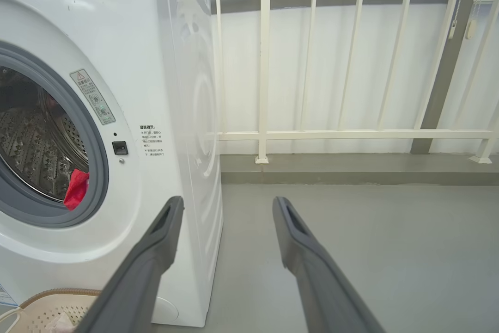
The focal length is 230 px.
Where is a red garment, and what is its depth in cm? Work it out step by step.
Location: (78, 185)
Endpoints: (71, 210), (82, 171)
Span in the image = sqrt((82 - 71)^2 + (210 - 171)^2) = 41 px
Physical span ≈ 7.6 cm
Depth = focal length * physical span / span in the image = 230 * 7.6 / 41 = 42.6 cm
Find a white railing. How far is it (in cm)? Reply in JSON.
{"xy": [439, 134], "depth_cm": 104.9}
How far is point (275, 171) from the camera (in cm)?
108.5
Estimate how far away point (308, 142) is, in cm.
119.9
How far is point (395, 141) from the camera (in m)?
1.159
